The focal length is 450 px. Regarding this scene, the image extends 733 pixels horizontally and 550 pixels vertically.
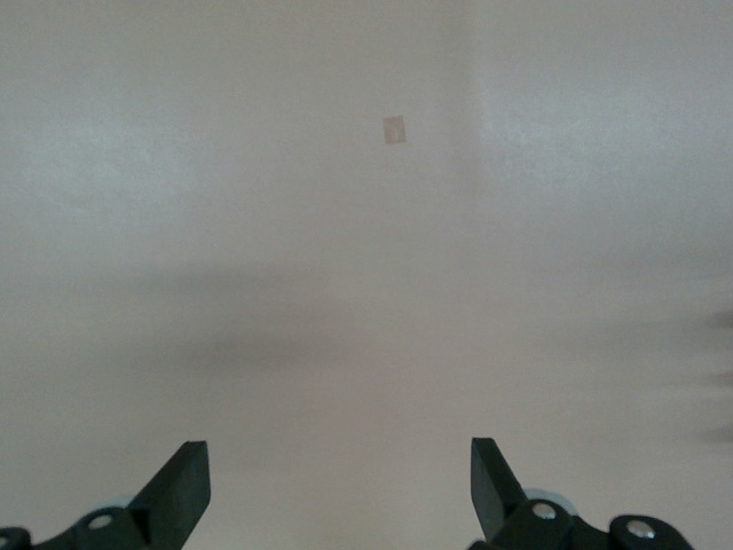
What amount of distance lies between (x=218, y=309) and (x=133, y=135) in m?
0.229

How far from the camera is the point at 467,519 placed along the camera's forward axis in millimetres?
595

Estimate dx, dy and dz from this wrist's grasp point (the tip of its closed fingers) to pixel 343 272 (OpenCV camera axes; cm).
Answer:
(-2.3, -7.2, 37.8)

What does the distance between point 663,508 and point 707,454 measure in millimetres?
91

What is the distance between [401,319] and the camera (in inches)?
21.64

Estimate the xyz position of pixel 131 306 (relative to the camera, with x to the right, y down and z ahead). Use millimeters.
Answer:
(-303, 34, 559)

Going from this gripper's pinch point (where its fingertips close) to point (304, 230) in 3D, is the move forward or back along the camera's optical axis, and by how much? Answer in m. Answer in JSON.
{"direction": "forward", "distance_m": 0.370}

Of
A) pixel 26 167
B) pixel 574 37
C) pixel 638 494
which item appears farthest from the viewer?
pixel 638 494

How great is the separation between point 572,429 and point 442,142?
0.396 metres

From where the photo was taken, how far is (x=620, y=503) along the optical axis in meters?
0.583

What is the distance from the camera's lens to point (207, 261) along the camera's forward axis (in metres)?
0.545

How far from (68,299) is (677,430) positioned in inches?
31.29

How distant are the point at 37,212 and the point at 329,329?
0.387 meters

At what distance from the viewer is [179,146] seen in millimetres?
522

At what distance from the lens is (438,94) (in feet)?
1.646

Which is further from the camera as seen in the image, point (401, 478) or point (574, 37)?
point (401, 478)

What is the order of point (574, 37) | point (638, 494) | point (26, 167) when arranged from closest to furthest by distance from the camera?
point (574, 37), point (26, 167), point (638, 494)

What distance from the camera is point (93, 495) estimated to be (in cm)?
60.9

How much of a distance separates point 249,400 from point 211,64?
1.345ft

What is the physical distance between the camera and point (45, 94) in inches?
20.33

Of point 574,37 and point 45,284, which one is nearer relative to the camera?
point 574,37

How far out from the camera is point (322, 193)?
0.526 metres

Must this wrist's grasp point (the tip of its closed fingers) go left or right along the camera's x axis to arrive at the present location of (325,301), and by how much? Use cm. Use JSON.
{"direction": "left", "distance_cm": 4.4}

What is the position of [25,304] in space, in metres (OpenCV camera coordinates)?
(-0.441, 0.031, 0.563)

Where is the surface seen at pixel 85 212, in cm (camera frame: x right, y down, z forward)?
(-34.9, -8.3, 53.9)

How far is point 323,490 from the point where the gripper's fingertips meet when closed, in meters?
0.488
